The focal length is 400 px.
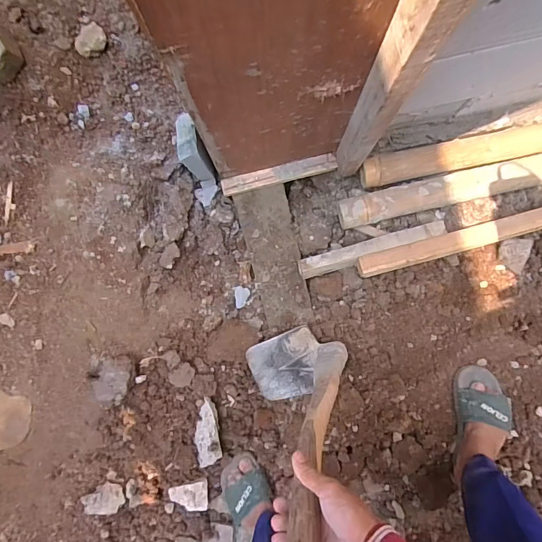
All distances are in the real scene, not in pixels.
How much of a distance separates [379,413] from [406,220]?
480mm

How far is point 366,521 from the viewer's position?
0.430m

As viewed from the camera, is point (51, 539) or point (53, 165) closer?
point (53, 165)

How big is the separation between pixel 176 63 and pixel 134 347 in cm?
65.4

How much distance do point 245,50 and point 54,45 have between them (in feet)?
1.862

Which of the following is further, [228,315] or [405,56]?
[228,315]

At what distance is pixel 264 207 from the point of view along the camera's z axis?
0.998 meters

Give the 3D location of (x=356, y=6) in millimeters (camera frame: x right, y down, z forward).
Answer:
(90, -281, 423)

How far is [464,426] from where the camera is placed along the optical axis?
93.6 centimetres

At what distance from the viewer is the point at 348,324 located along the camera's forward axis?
99.4 cm

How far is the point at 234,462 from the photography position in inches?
38.88

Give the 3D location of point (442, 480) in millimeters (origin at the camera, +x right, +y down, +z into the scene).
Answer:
(408, 497, 945)

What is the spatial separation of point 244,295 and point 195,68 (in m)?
0.597

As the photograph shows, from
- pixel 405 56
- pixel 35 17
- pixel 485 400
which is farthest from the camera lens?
pixel 485 400

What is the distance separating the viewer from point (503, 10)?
1.793ft

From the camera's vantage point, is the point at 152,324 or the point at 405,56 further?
the point at 152,324

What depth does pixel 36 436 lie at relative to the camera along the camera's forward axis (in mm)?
917

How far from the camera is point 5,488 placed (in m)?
0.960

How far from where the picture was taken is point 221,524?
987 millimetres

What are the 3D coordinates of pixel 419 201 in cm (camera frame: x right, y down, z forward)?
(34.5, -16.3, 92.5)

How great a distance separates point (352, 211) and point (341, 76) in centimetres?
39.5

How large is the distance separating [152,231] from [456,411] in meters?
0.850

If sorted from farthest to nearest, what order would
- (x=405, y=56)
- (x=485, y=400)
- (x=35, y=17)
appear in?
(x=485, y=400), (x=35, y=17), (x=405, y=56)
